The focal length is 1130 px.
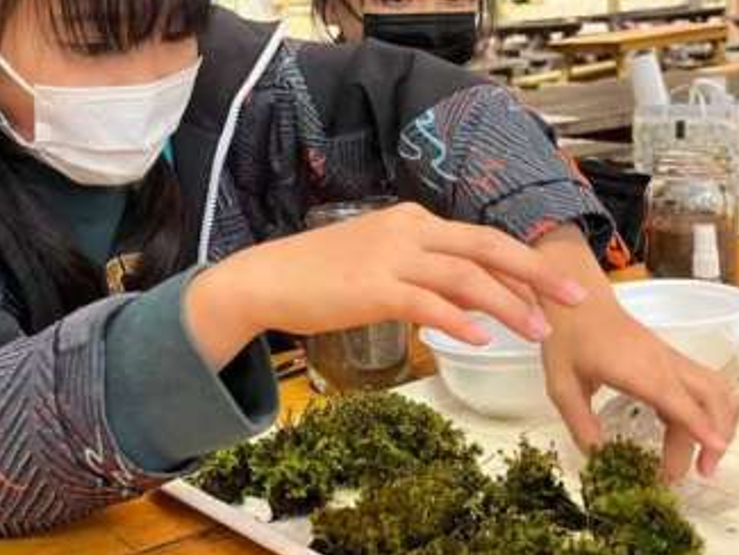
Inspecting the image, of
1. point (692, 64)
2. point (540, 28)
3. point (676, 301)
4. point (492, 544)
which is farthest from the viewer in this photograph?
point (540, 28)

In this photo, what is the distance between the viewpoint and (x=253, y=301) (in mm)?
792

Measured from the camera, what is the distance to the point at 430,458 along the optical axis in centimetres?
95

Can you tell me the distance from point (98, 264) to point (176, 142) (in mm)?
182

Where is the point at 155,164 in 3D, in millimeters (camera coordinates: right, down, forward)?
(-243, -128, 1270)

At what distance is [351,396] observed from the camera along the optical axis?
1076 mm

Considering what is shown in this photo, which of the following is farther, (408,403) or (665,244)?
(665,244)

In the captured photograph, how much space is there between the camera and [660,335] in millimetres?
1073

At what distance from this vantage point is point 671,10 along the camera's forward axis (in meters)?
14.9

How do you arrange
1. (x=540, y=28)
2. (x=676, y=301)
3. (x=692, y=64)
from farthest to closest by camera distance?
(x=540, y=28), (x=692, y=64), (x=676, y=301)

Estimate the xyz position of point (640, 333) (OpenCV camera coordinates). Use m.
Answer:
(0.23, 0.05, 0.96)

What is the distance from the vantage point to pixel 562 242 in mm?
1176

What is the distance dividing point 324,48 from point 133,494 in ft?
2.51

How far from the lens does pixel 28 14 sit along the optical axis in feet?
3.39

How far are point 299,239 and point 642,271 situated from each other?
98cm

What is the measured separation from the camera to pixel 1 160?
116 cm

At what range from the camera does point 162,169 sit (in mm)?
1289

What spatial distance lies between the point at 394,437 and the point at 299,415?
0.73ft

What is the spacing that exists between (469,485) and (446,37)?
1.37 meters

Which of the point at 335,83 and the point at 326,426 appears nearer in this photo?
the point at 326,426

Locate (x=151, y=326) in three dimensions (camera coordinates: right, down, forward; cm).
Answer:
(-16, 3, 81)

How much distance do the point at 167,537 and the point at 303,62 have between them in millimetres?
738

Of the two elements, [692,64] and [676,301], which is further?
[692,64]
